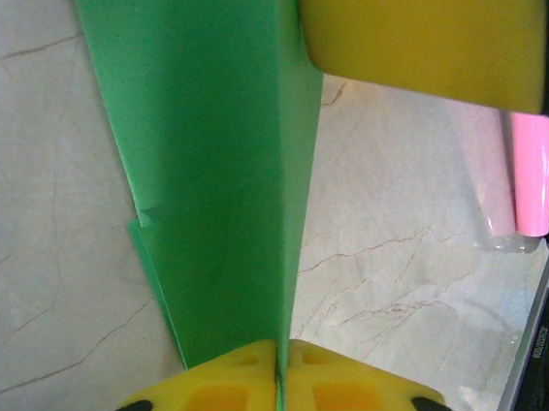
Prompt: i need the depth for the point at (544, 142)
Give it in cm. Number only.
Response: 27.1

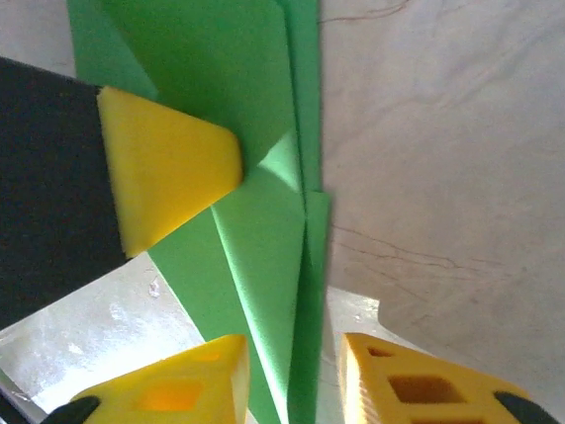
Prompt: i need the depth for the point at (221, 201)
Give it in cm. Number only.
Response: 11.5

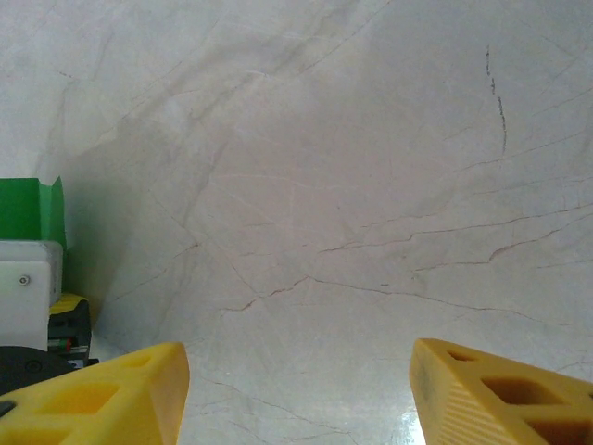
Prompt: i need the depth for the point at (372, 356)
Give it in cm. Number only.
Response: 18.8

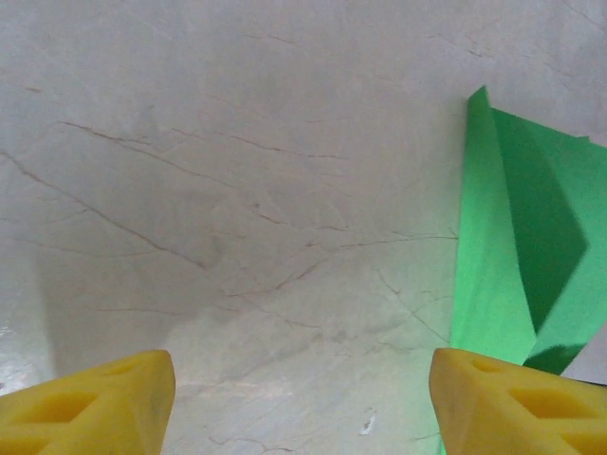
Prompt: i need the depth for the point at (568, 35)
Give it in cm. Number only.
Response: 18.6

